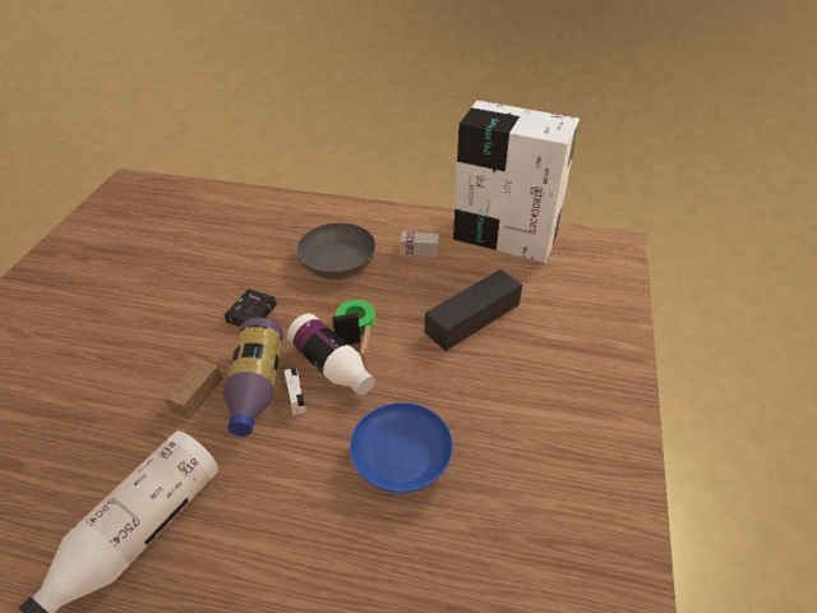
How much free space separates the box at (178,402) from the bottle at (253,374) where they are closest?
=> 19 mm
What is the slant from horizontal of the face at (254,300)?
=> 0 degrees
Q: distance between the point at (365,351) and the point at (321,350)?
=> 68 mm
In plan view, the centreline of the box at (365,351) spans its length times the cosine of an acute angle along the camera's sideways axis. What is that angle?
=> 83 degrees
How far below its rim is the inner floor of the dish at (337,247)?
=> 28 mm
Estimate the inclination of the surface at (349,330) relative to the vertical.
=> 0 degrees
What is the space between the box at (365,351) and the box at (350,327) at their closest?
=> 7 mm
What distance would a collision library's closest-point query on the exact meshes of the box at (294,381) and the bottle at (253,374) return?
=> 9 mm
